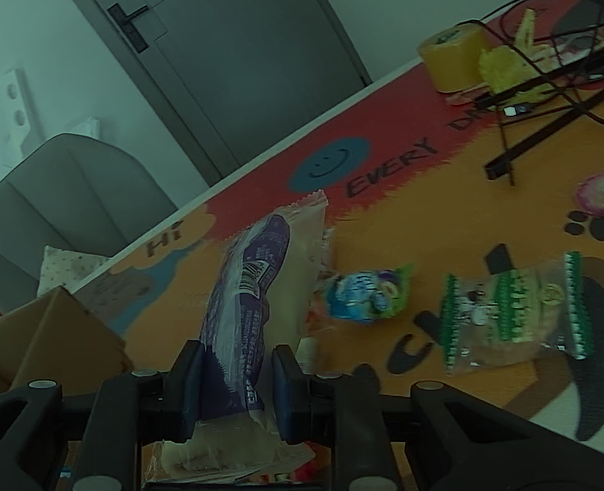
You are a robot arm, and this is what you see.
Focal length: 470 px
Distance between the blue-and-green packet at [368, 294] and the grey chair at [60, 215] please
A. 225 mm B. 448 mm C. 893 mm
C.
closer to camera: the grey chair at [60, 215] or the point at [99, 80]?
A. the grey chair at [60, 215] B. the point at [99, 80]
A.
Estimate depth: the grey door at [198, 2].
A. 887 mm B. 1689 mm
B.
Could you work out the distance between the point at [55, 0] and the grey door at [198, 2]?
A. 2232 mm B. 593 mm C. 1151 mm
B.
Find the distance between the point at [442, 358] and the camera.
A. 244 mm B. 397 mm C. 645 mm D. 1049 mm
A.
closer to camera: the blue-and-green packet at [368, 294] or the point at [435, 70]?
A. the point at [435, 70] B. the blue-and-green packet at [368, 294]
B.
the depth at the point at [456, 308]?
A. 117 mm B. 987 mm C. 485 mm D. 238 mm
D.
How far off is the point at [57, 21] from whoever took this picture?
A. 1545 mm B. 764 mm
A.
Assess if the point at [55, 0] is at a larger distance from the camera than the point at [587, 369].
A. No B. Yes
B.
